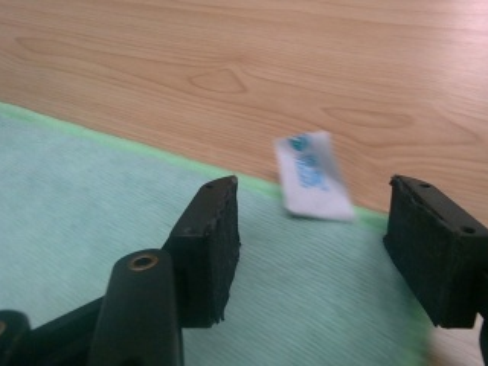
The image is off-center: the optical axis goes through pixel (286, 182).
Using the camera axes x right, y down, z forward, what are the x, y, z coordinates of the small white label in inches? [0.4, 0.2, 4.7]
